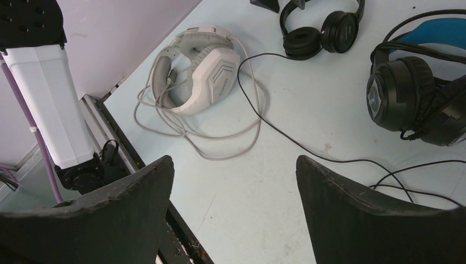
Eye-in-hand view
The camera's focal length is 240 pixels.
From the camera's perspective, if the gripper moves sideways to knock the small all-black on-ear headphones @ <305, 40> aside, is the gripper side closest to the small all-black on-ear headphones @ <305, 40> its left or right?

right

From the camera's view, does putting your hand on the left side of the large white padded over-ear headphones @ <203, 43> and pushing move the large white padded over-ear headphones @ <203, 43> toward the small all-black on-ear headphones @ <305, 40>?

yes

